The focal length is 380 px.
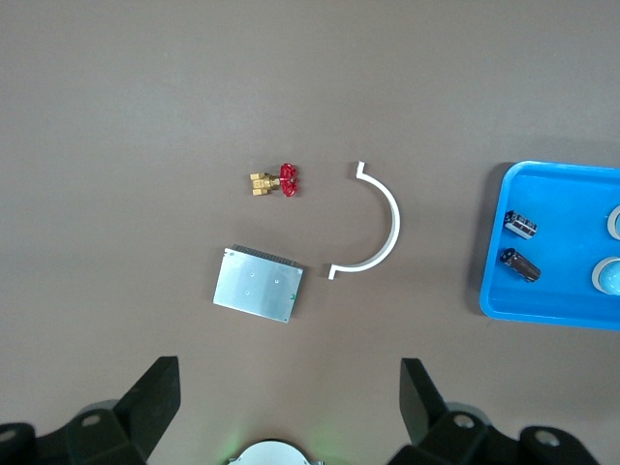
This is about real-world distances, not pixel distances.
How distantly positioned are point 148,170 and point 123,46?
0.627 ft

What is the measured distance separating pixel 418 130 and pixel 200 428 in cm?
67.1

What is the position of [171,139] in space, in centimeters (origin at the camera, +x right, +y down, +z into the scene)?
(-22.8, -15.7, 60.4)

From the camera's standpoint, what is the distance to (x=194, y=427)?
2.342 ft

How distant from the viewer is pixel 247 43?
57.2 centimetres

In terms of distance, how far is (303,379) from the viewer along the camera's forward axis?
68.9 cm

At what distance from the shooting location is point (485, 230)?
0.626 meters

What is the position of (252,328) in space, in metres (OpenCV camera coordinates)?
(-0.108, 0.165, 0.670)

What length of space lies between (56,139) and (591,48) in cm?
85.1

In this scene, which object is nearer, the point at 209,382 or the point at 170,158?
the point at 170,158

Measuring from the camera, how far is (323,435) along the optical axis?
0.712 m

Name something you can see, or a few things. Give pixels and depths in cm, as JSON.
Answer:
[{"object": "tray", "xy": [504, 301], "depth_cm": 64.6}]

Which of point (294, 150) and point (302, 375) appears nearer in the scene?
point (294, 150)

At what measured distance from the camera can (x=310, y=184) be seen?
61.5 centimetres

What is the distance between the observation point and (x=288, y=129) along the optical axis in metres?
0.598

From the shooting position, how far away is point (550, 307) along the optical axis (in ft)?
2.116

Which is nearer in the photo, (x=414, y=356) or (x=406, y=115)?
(x=406, y=115)

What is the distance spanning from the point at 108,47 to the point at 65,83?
3.57 inches
